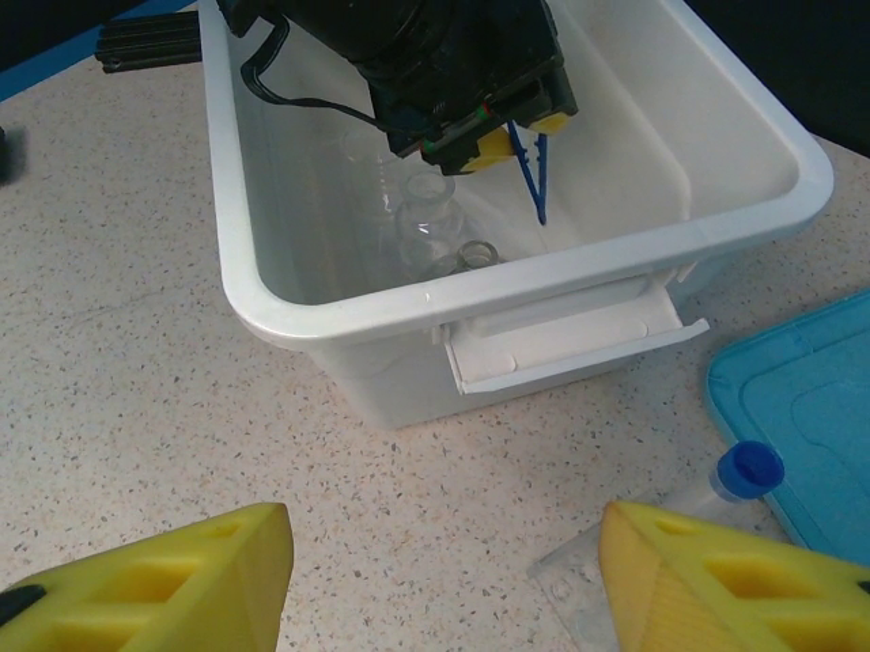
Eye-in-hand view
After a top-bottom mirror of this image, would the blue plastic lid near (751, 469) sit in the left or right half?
right
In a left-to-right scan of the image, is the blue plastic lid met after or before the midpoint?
after
